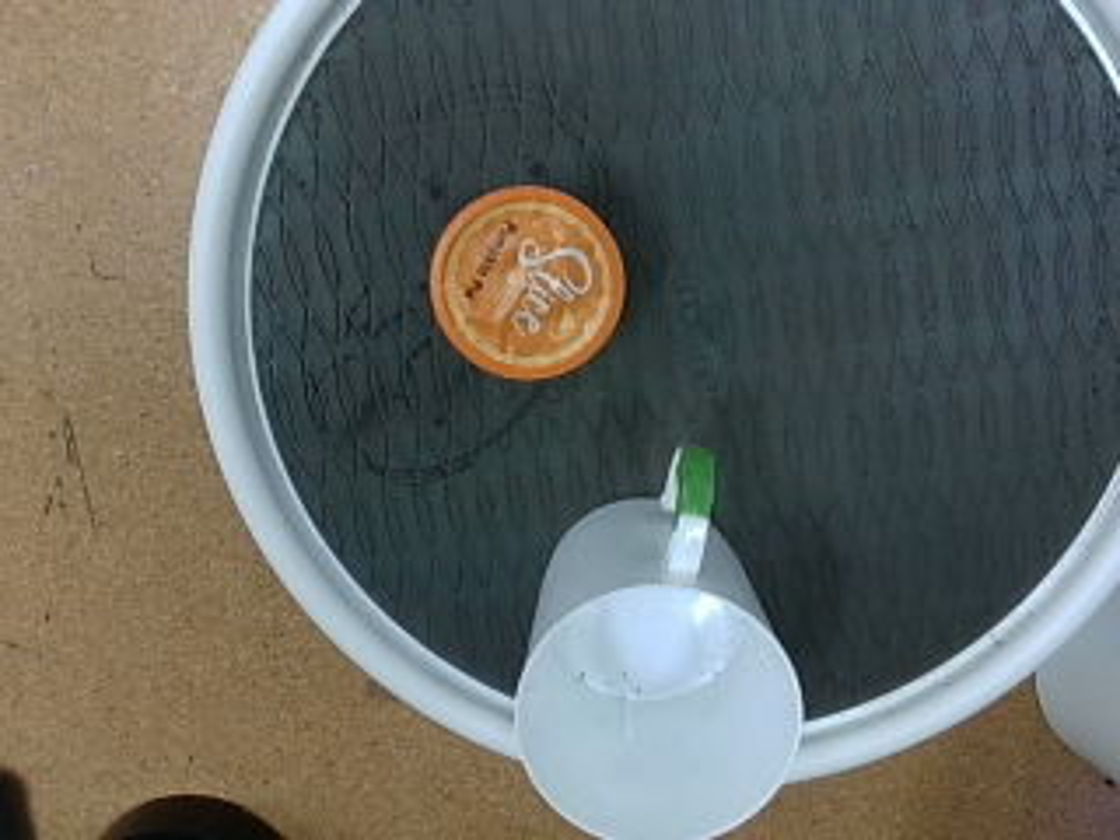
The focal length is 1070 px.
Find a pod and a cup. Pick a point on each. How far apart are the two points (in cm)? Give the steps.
Pod: at (526, 278), depth ≈ 28.0 cm
Cup: at (649, 719), depth ≈ 33.3 cm
Difference across the image ≈ 13.5 cm
Depth difference = 33.3 - 28.0 = 5.3 cm
Distance = sqrt(difference across the image^2 + depth difference^2) = sqrt(13.5^2 + 5.3^2) = 14.5 cm
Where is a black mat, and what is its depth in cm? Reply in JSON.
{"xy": [841, 246], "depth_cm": 31.8}
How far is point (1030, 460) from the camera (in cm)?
33.4
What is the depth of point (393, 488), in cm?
34.2
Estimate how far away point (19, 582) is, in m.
0.55
